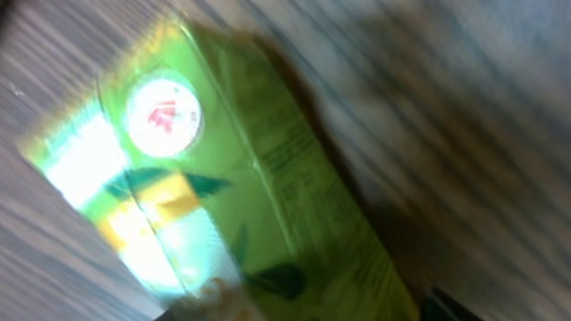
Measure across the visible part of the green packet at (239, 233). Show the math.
Physical size: about 5.4 cm
Opposite edges: (162, 301), (326, 158)
Apparent size = sqrt((326 - 162)^2 + (301 - 158)^2) = 218 px
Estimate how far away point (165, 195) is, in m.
0.061
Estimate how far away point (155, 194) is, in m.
0.061
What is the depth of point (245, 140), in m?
0.066
